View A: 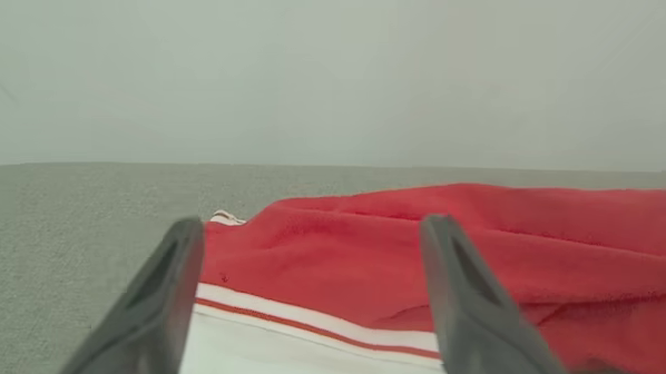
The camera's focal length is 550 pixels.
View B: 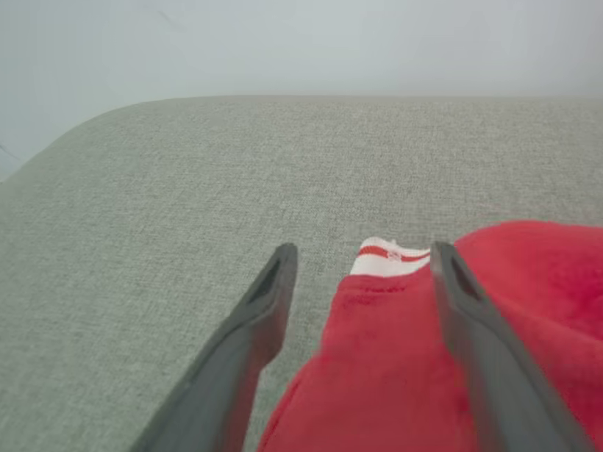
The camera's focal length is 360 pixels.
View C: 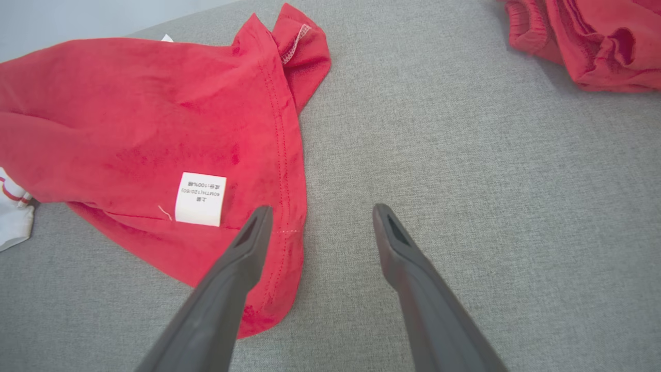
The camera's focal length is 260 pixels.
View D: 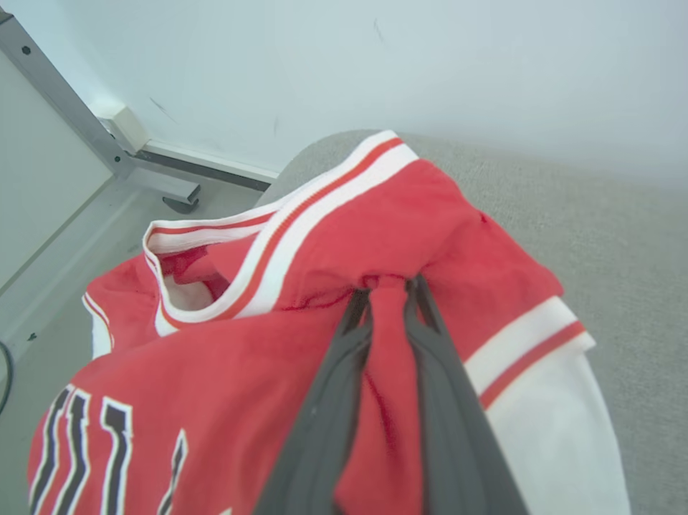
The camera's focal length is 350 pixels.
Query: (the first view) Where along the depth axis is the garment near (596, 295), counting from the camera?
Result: It's 9.6 inches away.
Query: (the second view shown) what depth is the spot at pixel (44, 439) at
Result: Estimated at 4.9 inches.
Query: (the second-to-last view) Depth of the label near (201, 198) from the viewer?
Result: 5.9 inches from the camera.
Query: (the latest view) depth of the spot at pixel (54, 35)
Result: I'd say 23.8 inches.
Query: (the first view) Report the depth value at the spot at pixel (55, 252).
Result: The camera is 13.3 inches from the spot at pixel (55, 252).
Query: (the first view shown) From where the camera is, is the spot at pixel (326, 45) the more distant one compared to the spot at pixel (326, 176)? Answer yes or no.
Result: Yes.
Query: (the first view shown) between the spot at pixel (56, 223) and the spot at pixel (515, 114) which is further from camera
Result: The spot at pixel (515, 114), I'd say.
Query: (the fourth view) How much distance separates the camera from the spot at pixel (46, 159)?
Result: The spot at pixel (46, 159) sits about 28.2 inches away.
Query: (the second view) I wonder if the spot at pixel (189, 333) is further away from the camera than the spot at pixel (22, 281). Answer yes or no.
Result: No.
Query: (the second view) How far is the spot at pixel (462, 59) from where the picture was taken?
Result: It's roughly 13.5 inches from the lens.
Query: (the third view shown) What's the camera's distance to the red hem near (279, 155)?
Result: I'd say 6.9 inches.
